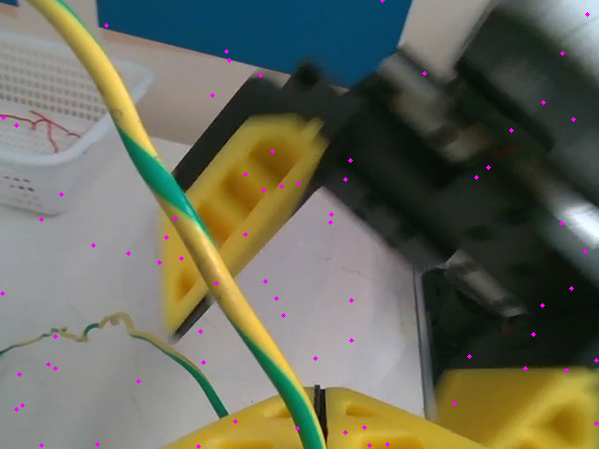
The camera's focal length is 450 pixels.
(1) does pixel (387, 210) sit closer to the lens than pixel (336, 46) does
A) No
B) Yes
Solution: B)
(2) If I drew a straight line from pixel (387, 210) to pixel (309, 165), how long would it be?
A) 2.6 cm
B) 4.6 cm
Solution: B)
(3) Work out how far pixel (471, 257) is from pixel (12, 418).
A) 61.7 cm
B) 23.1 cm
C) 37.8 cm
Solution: C)
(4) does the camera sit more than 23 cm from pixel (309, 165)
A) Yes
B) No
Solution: B)
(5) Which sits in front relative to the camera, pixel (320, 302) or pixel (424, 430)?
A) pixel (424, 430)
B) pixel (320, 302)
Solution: A)
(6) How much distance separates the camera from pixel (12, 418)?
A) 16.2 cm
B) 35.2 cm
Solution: B)
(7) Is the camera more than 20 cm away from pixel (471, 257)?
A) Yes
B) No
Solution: B)
